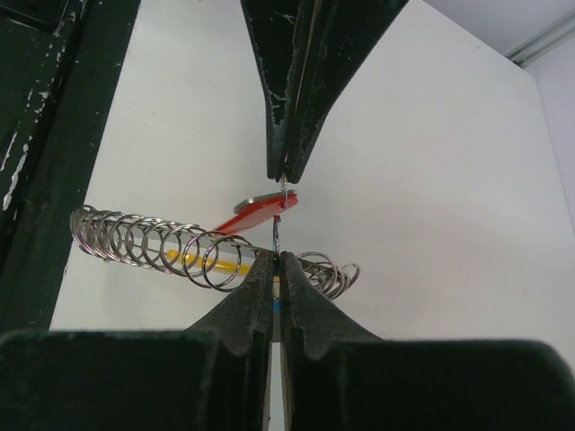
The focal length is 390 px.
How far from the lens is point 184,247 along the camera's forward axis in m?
0.154

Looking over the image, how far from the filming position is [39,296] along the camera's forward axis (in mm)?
235

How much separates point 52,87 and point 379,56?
38.4cm

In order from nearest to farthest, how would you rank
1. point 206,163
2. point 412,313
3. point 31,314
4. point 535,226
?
point 31,314, point 206,163, point 412,313, point 535,226

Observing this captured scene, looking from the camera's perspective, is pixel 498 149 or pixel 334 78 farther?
pixel 498 149

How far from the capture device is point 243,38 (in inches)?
15.22

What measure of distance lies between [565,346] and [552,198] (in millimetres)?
237

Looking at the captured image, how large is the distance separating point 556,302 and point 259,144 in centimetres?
47.3

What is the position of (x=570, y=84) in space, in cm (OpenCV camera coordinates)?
(50.3, -23.3, 69.0)

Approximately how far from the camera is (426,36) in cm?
57.9

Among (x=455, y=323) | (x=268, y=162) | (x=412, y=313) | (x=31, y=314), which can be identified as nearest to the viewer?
(x=268, y=162)

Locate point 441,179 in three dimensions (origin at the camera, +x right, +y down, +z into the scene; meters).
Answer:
(0.192, -0.045, 0.485)

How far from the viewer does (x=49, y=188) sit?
0.256 m

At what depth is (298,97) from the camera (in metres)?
0.107

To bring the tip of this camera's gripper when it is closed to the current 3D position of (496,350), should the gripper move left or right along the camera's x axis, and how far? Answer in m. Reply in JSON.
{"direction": "right", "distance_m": 0.022}

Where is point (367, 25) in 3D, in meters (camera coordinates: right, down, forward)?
(0.018, -0.043, 0.088)

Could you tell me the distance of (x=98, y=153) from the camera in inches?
10.90

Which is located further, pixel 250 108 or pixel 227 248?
pixel 250 108

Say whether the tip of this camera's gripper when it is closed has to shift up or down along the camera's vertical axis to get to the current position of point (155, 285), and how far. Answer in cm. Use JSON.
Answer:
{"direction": "down", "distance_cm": 3.2}

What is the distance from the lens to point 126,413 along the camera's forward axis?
1.15 inches

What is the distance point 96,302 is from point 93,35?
21.3 centimetres

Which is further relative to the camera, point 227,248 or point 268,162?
point 227,248

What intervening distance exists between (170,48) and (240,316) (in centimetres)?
31.7

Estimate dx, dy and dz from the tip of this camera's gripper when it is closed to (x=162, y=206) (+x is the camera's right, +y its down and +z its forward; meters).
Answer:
(-0.090, -0.024, 0.140)

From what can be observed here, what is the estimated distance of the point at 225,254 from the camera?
15.9cm

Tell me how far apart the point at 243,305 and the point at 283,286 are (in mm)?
19

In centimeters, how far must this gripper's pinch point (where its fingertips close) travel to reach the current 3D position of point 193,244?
3.6
